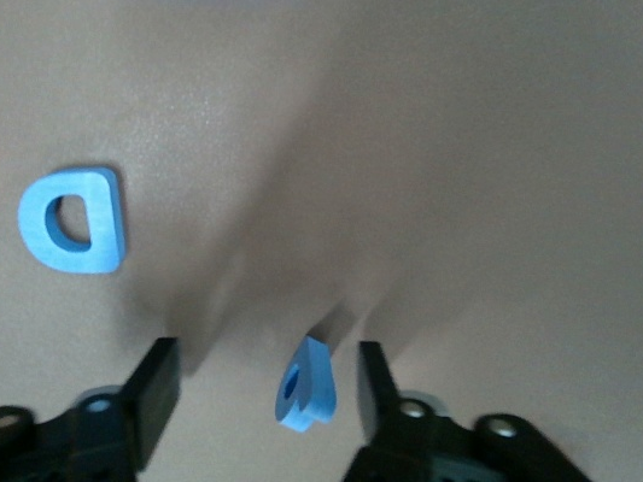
[request] quick check: the small blue letter left or right of the tool tip
[reply] right
[request] How far is the small blue letter from me, looking through this camera, in centimeters? Digits only.
[reply] 13.5
